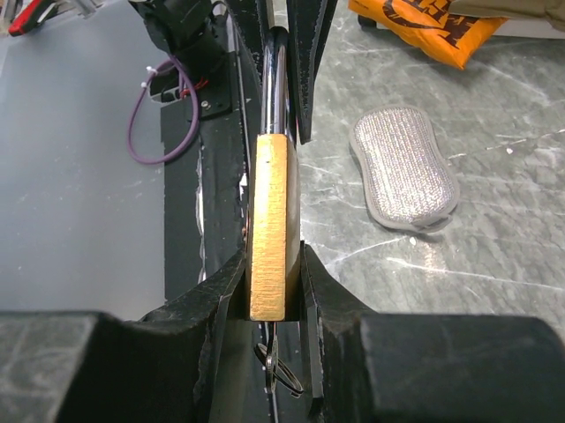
Question: Tell me the distance from the viewpoint to the spot at (445, 40). (in centimeters) Tell me briefly.
Answer: Maybe 38.4 centimetres.

Question: The spot at (179, 101) or the spot at (437, 21), which one's closer? Tell me briefly.
Answer: the spot at (437, 21)

Question: What is the true 3D distance from the spot at (476, 231) to the spot at (39, 240), in centimeters? Tell me briefly.
Answer: Around 57.3 centimetres.

Question: depth from camera for the spot at (39, 240)
(in centimeters) Tell me briefly.
Answer: I'd say 50.1 centimetres.

Question: What is the distance between the camera and the spot at (531, 37), in centimeters? Tell me briefly.
Answer: Its depth is about 40.7 centimetres.

Question: What depth would a depth sensor at the camera report for the spot at (497, 235), in centimeters? Tell me briefly.
Answer: The camera is 34.0 centimetres from the spot at (497, 235).

Question: Compute the depth of the spot at (476, 231) in camera coordinates. (in centimeters) Tell me briefly.
Answer: 34.7 centimetres or so.

Question: What distance separates the spot at (437, 21) from the spot at (445, 40), in centimeters? Tell me briefly.
Answer: Roughly 2.5 centimetres in a straight line.

